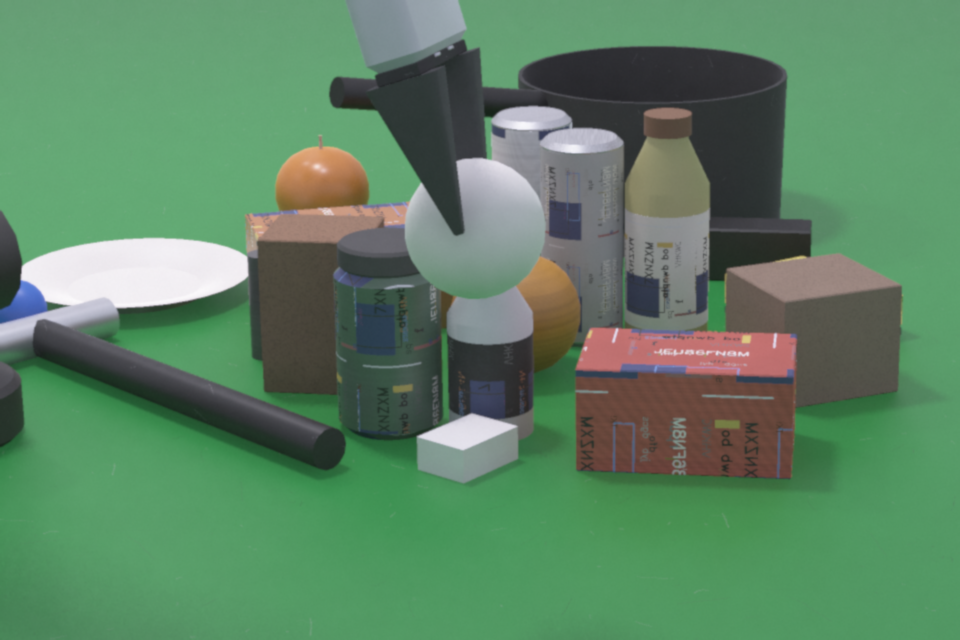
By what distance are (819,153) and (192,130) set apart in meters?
0.55

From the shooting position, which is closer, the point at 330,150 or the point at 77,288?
the point at 77,288

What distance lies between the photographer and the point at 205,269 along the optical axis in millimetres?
1740

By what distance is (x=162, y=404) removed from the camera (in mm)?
1479

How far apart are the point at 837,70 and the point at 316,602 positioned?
1.28 meters

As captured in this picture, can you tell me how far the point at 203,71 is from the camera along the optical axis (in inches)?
94.68

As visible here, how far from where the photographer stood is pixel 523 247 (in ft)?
3.76

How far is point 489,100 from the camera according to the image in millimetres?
1751

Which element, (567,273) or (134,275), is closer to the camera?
(567,273)

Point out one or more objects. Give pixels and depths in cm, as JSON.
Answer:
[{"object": "bottle", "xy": [667, 229], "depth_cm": 154.8}, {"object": "plate", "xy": [137, 273], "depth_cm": 174.6}]

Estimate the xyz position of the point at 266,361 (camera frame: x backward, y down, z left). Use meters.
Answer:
(-1.508, 0.025, 0.131)

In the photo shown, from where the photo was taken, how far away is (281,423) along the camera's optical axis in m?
1.40

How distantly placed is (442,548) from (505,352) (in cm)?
16.6

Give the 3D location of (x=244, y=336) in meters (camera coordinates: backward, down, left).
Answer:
(-1.620, 0.011, 0.155)

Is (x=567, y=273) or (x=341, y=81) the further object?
(x=341, y=81)

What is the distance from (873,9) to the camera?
265.3cm

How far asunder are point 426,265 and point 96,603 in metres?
0.24

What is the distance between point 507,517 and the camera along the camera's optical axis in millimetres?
1320
